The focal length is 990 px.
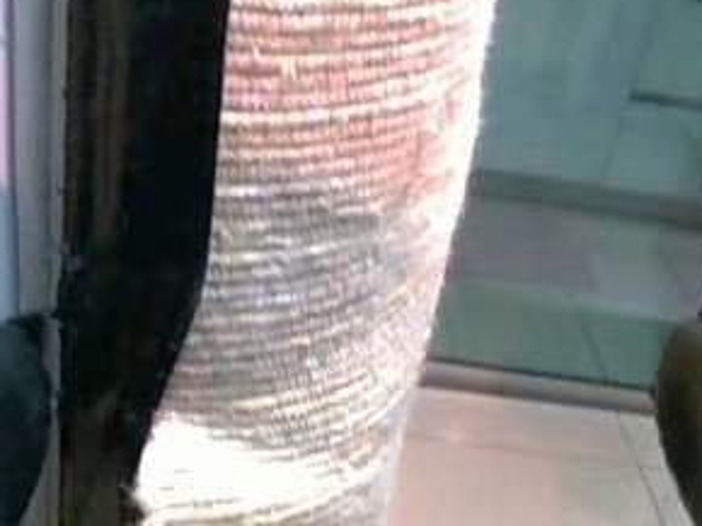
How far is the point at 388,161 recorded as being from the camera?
0.286 feet

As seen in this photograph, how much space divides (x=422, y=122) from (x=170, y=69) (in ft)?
0.080

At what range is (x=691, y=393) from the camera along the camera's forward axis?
0.320ft

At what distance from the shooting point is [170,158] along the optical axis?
78 mm

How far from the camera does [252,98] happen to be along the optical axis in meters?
0.077

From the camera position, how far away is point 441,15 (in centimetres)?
8.4

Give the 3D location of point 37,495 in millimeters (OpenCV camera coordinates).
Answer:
(-30, 22, 93)

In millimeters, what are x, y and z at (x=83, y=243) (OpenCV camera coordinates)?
(-23, -2, 83)

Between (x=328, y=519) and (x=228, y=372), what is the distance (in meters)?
0.023

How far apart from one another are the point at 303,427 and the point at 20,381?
0.027 m

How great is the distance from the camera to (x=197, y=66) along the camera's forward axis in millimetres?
74

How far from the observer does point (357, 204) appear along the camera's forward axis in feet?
0.285

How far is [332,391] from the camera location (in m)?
0.097

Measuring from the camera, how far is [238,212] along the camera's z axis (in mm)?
81

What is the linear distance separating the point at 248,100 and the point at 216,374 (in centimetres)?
2.6

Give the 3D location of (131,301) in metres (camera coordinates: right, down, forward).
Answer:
(-0.019, 0.003, 0.083)

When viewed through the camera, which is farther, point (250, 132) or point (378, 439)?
point (378, 439)

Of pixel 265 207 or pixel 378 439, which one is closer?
pixel 265 207

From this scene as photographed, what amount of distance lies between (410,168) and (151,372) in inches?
1.16

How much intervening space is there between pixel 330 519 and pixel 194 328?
0.030m
